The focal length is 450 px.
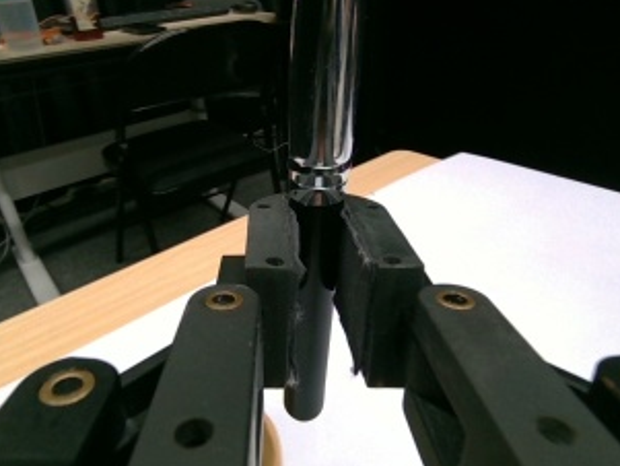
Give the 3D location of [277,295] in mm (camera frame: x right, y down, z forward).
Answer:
(-6, 11, 79)

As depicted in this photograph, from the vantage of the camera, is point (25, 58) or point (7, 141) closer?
point (25, 58)

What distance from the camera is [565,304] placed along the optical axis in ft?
1.159

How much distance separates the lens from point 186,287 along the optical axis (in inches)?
15.84

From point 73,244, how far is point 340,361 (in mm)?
1593

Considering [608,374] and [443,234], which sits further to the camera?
[443,234]

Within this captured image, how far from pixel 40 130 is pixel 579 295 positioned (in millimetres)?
1772

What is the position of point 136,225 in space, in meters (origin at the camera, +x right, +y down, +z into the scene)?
(-0.680, -0.028, 1.717)

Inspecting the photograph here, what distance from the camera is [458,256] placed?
410 millimetres

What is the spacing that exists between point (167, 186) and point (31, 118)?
2.750ft

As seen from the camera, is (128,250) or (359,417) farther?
(128,250)

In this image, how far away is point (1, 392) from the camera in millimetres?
280

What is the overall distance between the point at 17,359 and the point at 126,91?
771 mm

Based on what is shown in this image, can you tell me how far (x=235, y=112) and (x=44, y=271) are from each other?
0.901 metres

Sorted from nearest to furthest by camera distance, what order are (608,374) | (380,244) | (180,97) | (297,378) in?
(608,374) < (380,244) < (297,378) < (180,97)

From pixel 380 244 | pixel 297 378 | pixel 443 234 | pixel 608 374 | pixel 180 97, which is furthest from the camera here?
pixel 180 97

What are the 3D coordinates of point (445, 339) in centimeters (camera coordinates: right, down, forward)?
(2.0, 1.5, 6.6)

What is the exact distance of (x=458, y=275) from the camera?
386 millimetres

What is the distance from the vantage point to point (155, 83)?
100.4cm

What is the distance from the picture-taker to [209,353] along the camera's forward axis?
0.060 metres

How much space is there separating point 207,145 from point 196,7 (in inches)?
21.17

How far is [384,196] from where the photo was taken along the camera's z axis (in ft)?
1.680

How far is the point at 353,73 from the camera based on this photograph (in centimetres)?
8.6
